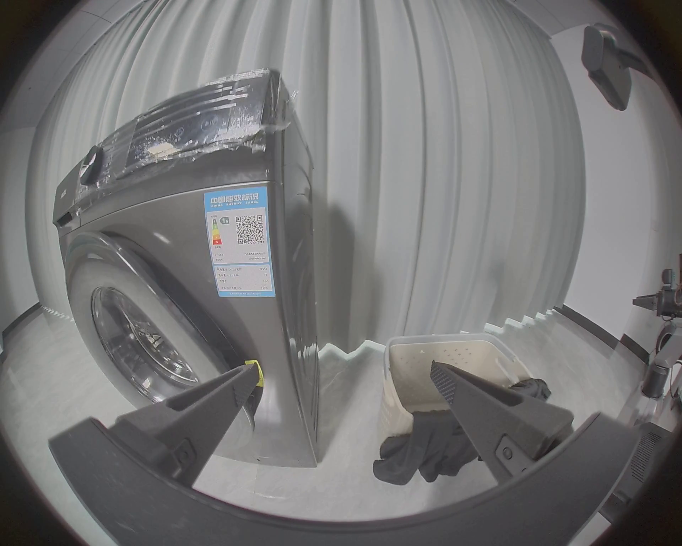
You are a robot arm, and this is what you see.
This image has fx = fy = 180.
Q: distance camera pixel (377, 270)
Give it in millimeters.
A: about 828 mm
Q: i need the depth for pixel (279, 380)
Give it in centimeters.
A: about 23.1 cm
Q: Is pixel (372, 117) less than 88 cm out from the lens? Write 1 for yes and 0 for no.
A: 1
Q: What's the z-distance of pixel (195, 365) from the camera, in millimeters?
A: about 178 mm
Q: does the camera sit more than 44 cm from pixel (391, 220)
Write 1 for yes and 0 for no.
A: 1
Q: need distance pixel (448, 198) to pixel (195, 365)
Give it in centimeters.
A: about 91.3 cm
